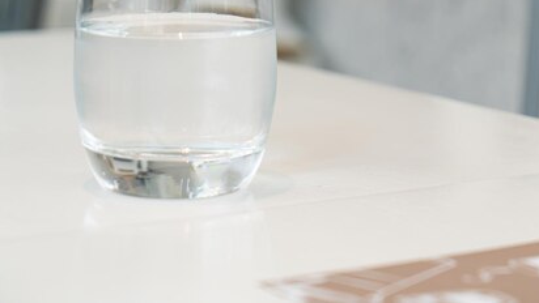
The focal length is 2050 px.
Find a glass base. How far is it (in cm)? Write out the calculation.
Location: (173, 174)
Opposite edges: (92, 170), (253, 174)
Size in the image = sqrt((253 - 92)^2 + (174 - 170)^2) = 161 px
Actual size: about 6.3 cm
Distance from the camera = focal length * actual size / size in the image = 2050 * 6.3 / 161 = 80.2 cm
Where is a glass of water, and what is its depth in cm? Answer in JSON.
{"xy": [174, 76], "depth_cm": 78.2}
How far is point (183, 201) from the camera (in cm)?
79.8
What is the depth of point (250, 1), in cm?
81.3
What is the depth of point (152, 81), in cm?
78.2
